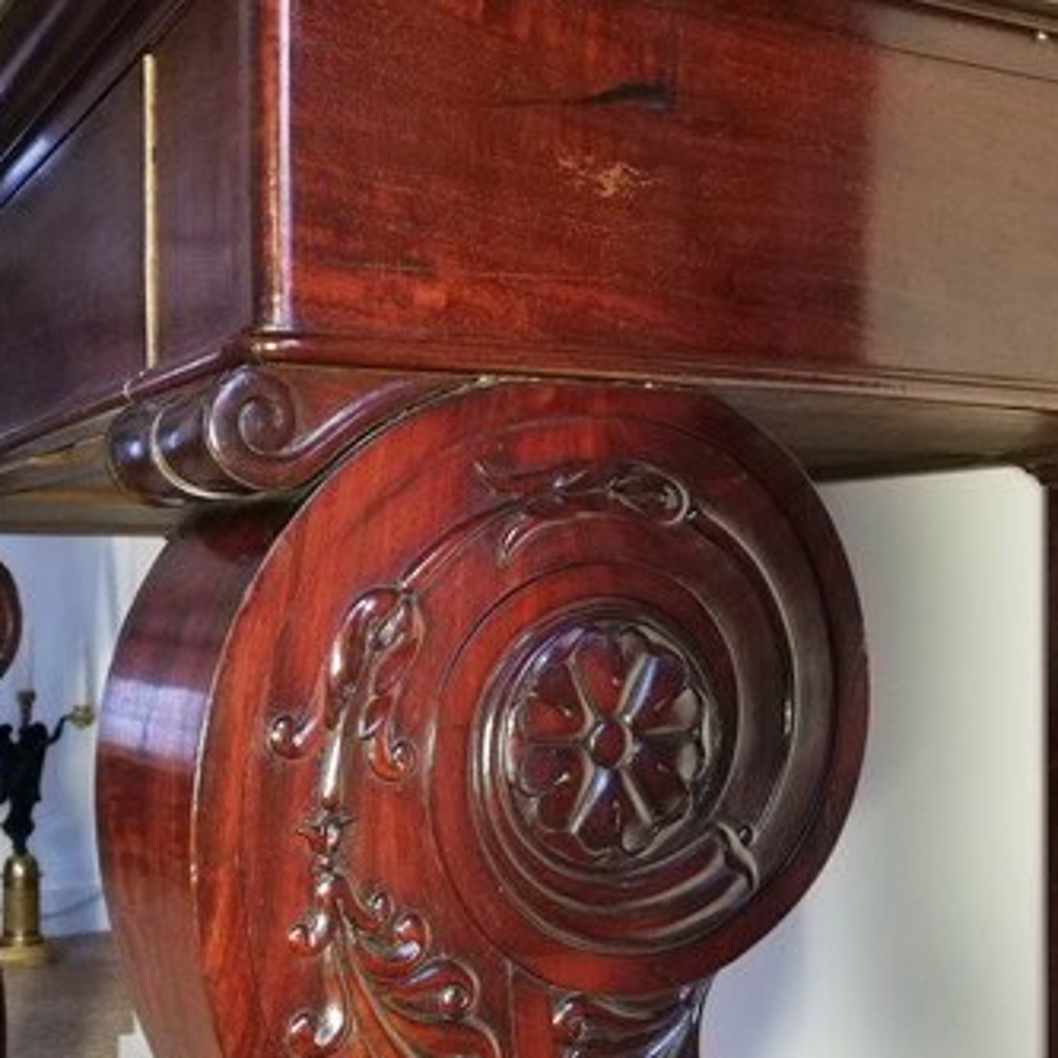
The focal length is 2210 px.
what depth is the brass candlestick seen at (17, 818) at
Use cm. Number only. 286.6
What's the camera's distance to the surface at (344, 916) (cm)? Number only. 66.6
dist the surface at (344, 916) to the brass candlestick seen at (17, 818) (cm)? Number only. 227.5
